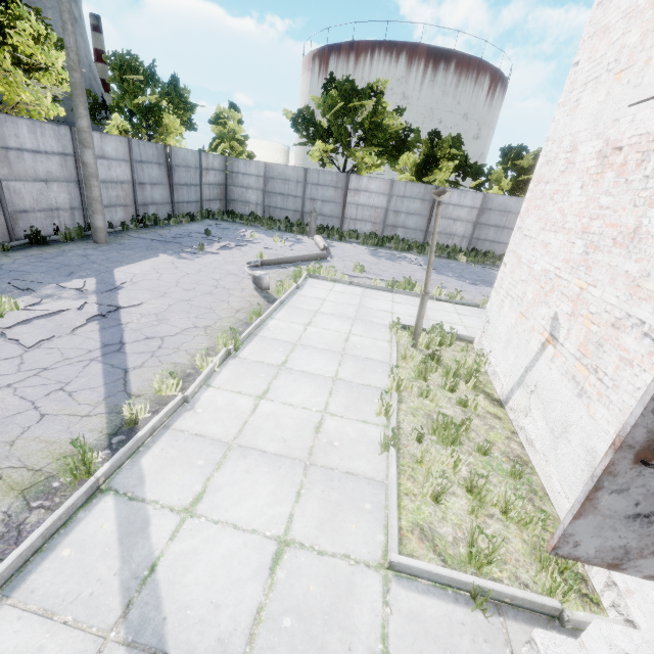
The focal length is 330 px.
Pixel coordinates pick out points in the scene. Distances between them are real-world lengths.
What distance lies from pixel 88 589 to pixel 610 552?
3788 millimetres

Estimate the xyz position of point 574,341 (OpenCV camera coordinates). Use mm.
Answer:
(3164, 189, 4176)

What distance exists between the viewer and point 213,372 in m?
5.54

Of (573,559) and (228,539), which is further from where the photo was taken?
(228,539)

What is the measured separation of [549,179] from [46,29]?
21.6 metres

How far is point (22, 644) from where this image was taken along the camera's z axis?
7.52 feet

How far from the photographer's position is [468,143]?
78250 mm

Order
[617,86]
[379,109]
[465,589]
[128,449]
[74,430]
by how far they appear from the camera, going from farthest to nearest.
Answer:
[379,109]
[617,86]
[74,430]
[128,449]
[465,589]

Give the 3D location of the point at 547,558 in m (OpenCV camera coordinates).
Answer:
(2.11, 2.22, 3.13)

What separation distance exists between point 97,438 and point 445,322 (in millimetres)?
8185

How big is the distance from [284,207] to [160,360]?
64.9ft

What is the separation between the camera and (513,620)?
2.81 m

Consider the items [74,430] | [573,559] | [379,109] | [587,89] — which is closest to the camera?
[573,559]

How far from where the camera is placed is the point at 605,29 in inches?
194

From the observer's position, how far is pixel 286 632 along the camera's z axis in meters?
2.54

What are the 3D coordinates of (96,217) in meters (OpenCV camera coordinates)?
(-8.17, -3.89, 11.59)

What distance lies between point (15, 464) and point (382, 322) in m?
7.19

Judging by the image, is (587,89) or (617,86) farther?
(587,89)

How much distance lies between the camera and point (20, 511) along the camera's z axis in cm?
310

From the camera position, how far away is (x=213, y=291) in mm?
9039

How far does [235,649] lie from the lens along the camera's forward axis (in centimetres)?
241

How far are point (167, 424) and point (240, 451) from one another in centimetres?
110

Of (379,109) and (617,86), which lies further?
(379,109)
